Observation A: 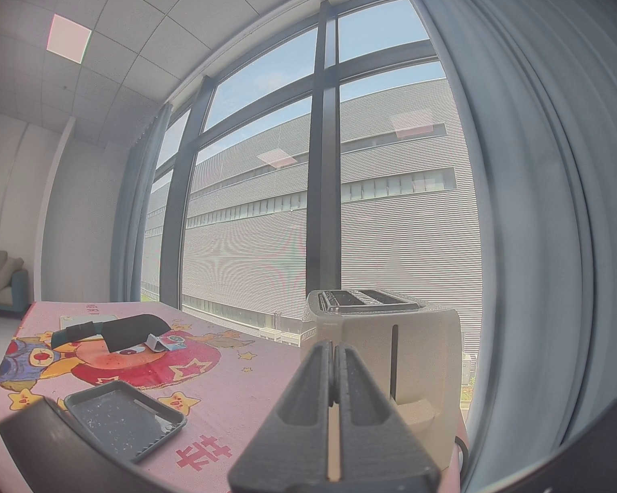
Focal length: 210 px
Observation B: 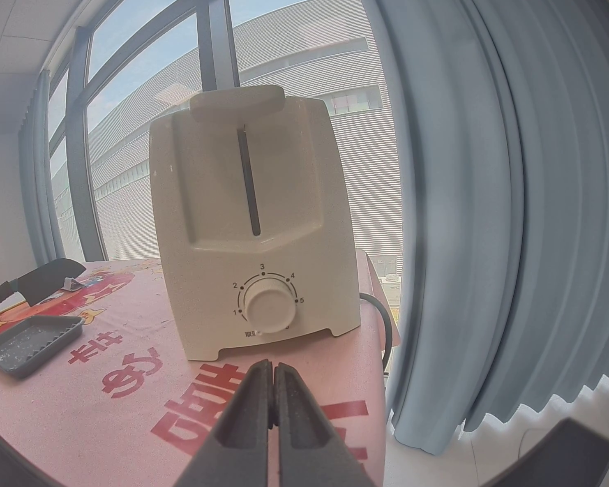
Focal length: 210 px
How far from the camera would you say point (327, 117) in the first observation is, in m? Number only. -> 0.844
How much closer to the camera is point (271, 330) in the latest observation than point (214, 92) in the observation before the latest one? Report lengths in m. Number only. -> 1.725
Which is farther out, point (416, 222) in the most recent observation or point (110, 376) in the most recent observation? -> point (416, 222) in the most recent observation
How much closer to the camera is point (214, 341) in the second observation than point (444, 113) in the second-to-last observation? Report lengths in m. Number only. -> 0.485
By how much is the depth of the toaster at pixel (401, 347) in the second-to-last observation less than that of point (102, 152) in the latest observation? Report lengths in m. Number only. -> 0.860
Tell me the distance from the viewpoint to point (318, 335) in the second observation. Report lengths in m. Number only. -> 0.152
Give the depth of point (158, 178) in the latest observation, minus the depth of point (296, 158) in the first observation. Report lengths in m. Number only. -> -0.885
